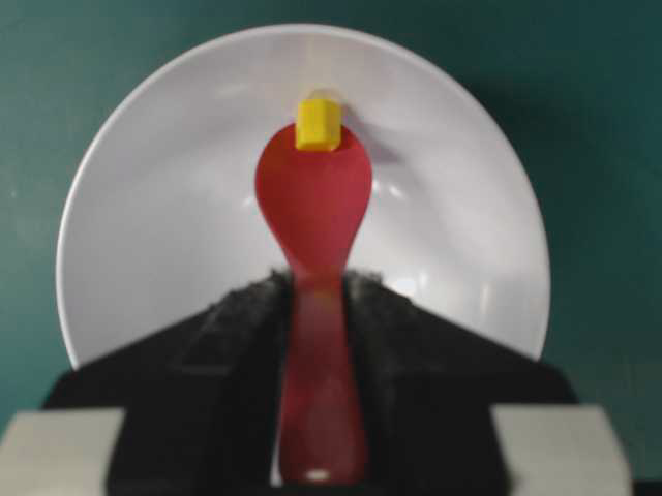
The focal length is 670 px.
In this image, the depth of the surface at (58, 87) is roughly 284 mm.
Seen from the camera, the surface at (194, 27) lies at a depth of 271 mm.
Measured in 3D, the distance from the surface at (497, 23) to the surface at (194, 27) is 118 mm.
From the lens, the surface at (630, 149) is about 242 mm away.
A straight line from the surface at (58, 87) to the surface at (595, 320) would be 235 mm long.
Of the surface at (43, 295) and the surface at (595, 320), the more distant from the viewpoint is the surface at (43, 295).
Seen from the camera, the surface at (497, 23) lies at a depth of 249 mm.
